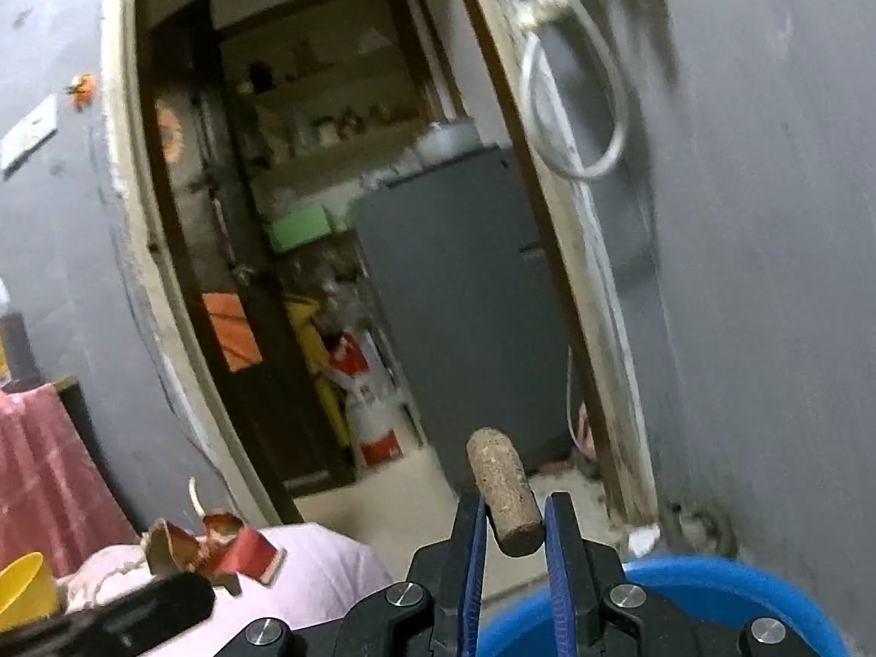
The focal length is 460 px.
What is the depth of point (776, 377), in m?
0.57
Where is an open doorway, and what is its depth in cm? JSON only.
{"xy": [333, 263], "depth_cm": 163.7}
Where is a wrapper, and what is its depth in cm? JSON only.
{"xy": [213, 548], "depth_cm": 12.6}
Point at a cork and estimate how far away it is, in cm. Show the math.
Position in the image: (503, 492)
Edge pixels: (483, 499), (528, 483)
Span in pixels = sqrt((528 - 483)^2 + (499 - 483)^2) = 48 px
Real span: about 1.3 cm
Depth = focal length * real span / span in pixels = 460 * 1.3 / 48 = 12.5 cm
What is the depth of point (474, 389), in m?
1.15
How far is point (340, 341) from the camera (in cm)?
157.9
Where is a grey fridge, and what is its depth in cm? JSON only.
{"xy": [453, 308], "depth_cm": 107.9}
